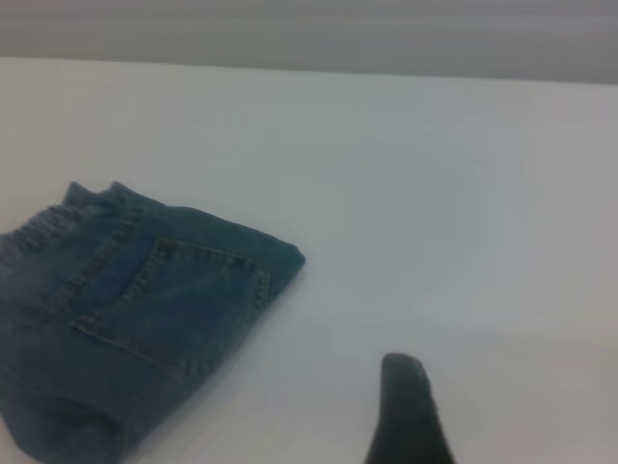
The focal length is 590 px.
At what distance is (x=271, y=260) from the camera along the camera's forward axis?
533 mm

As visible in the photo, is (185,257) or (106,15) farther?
(106,15)

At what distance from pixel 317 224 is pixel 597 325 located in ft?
0.841

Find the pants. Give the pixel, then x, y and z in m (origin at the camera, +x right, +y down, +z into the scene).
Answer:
(136, 320), at (-0.144, 0.071, 0.507)

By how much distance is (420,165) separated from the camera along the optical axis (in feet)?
2.019

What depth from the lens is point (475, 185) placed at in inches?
23.30

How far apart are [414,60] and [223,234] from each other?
37.2 centimetres

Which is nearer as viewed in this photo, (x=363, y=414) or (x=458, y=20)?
(x=363, y=414)

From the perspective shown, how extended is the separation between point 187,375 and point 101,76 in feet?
1.509

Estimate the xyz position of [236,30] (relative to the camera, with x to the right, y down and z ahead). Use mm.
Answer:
(-89, -275, 782)

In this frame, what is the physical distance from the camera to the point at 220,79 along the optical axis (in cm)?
74.1

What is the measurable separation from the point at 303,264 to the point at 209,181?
0.159m

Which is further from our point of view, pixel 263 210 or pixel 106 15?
pixel 106 15

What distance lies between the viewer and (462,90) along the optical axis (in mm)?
694

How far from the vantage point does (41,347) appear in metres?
0.487

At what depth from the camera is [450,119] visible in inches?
26.02

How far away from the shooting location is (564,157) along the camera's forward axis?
61.0cm

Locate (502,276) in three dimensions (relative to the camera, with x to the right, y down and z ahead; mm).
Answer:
(174, 34, 518)
